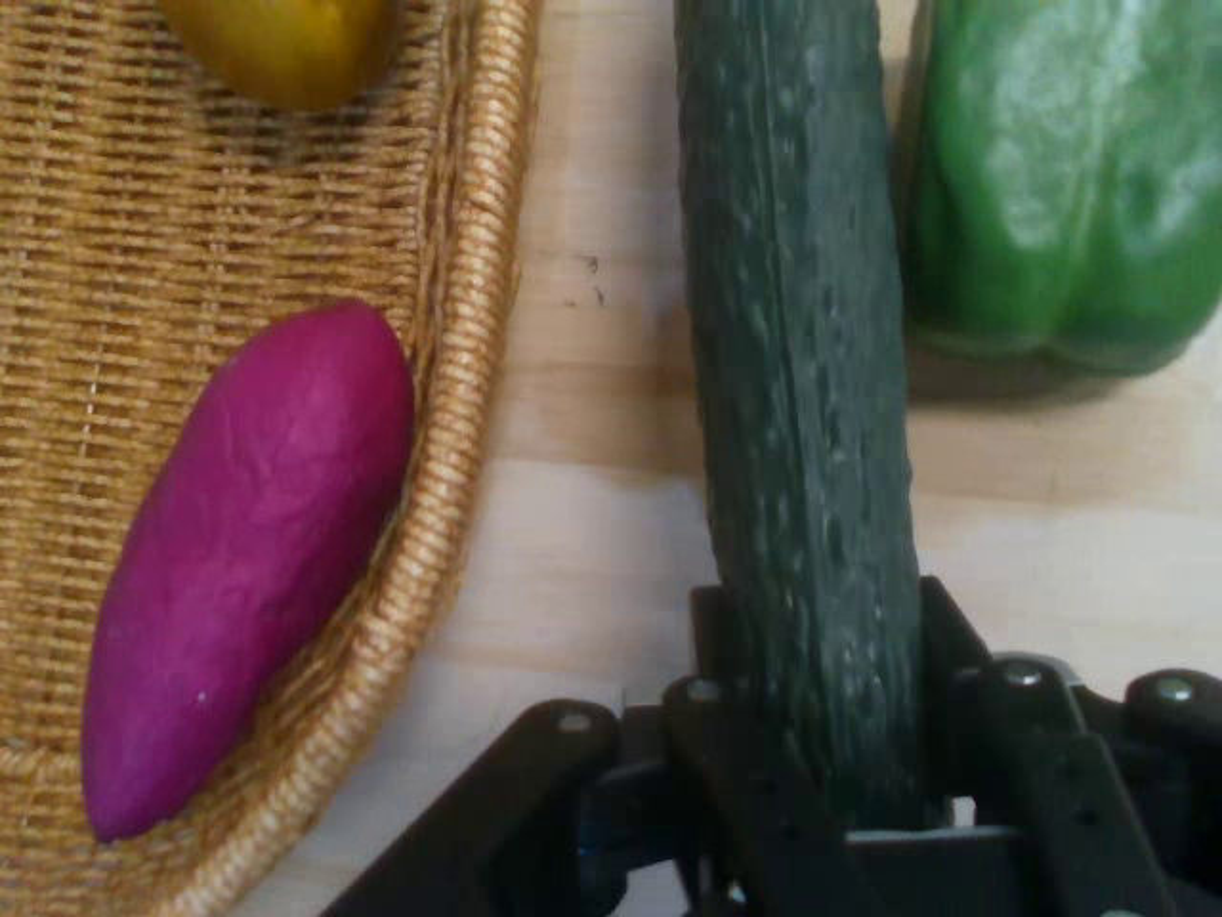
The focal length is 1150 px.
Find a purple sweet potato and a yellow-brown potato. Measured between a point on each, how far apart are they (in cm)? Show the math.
Purple sweet potato: at (249, 554), depth ~ 22.2 cm
Yellow-brown potato: at (287, 39), depth ~ 24.8 cm
Difference across the image ~ 10.8 cm
Depth difference = 24.8 - 22.2 = 2.6 cm
Distance = sqrt(difference across the image**2 + depth difference**2) = sqrt(10.8**2 + 2.6**2) = 11.1 cm
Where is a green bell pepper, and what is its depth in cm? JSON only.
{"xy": [1070, 172], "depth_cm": 18.2}
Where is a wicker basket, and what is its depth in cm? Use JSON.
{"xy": [459, 383], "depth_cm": 21.8}
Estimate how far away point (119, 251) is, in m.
0.290
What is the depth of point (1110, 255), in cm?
18.4
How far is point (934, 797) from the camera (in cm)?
15.1
